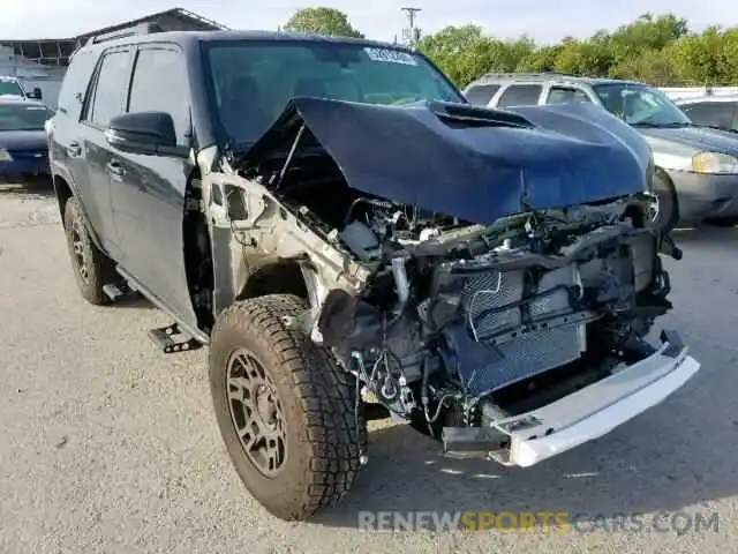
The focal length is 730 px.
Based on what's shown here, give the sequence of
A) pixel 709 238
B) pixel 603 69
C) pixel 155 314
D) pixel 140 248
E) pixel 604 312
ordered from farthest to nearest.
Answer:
pixel 603 69 → pixel 709 238 → pixel 155 314 → pixel 140 248 → pixel 604 312

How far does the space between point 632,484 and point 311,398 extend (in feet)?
4.93

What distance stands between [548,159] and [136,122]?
1.81 meters

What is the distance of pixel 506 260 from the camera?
270 centimetres

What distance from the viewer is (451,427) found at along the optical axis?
2549 millimetres

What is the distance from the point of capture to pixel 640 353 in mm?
3221

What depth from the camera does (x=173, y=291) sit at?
149 inches

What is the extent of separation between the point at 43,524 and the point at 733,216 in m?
7.09

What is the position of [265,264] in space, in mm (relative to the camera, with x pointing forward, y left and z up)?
(3045, 433, 51)

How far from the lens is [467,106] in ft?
11.2

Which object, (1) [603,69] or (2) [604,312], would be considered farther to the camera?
(1) [603,69]

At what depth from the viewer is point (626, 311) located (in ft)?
10.5

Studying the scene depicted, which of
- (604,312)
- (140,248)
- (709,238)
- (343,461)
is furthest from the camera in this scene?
(709,238)

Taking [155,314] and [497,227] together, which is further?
[155,314]

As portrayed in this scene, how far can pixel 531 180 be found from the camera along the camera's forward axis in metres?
2.71

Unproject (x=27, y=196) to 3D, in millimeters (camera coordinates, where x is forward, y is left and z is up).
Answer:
(11680, 5505, 1290)

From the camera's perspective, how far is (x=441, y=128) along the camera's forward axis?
9.41 feet

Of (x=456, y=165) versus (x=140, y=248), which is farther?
(x=140, y=248)

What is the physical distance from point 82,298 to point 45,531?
322 cm

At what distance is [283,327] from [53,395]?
1.99 meters

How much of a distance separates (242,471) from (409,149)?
148cm

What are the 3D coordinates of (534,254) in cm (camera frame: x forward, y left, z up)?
(278, -63, 9)

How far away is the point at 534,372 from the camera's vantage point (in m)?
2.91
